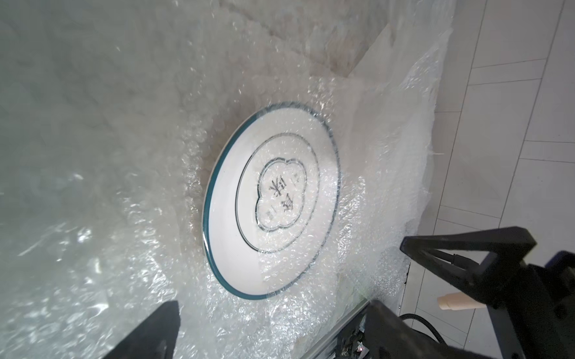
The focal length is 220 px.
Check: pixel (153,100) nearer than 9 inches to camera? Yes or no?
Yes.
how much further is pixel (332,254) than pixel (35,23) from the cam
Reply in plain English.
Roughly 9.0 inches.
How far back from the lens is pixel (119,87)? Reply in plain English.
The depth is 4.5 inches.
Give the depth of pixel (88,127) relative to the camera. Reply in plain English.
It's roughly 4.3 inches from the lens.
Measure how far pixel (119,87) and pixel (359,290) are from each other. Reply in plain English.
Straight line: 17.6 inches.
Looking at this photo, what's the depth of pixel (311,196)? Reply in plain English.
That's 10.0 inches.
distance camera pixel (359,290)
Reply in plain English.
The camera is 16.4 inches from pixel (359,290).
